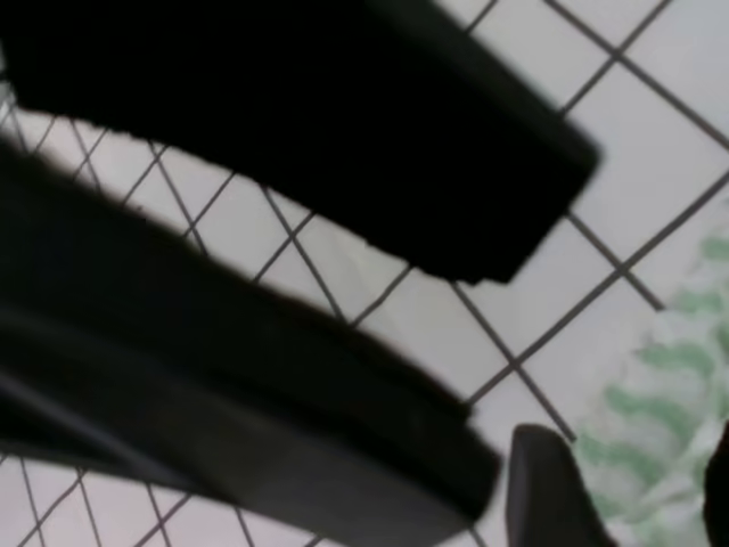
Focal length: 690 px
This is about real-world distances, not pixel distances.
The straight-line distance between pixel (537, 362) and pixel (538, 25) is 0.104 meters.
Looking through the camera, pixel (392, 267) is about 0.232 meters away.
Looking through the camera, pixel (538, 25) is about 0.214 meters away.
Checking pixel (545, 62) against pixel (607, 473), the farther from the camera turns out to be pixel (545, 62).
The distance separating pixel (432, 284) and pixel (392, 267) is roughly 0.017 meters.
